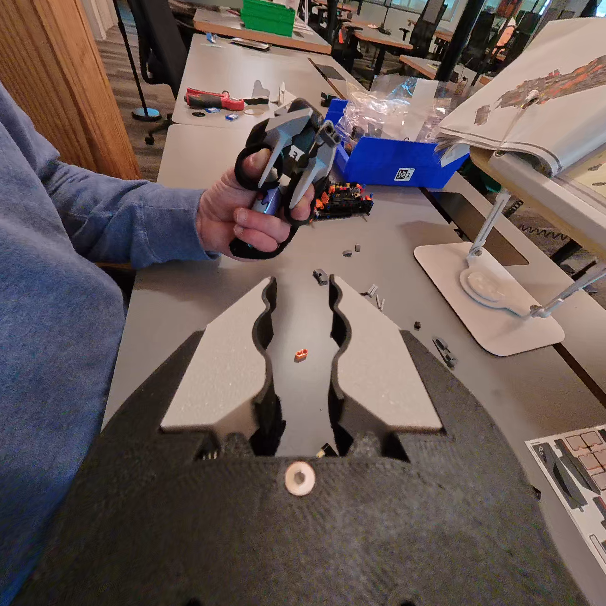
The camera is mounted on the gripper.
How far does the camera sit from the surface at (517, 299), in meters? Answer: Approximately 0.422 meters
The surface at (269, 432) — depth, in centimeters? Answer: Approximately 25.3 centimeters
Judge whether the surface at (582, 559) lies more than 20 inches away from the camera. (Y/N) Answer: N
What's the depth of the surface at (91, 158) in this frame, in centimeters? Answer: Approximately 57.5 centimeters
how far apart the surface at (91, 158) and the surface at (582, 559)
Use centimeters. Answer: Approximately 98.4 centimeters
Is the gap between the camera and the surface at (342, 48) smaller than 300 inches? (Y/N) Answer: Y
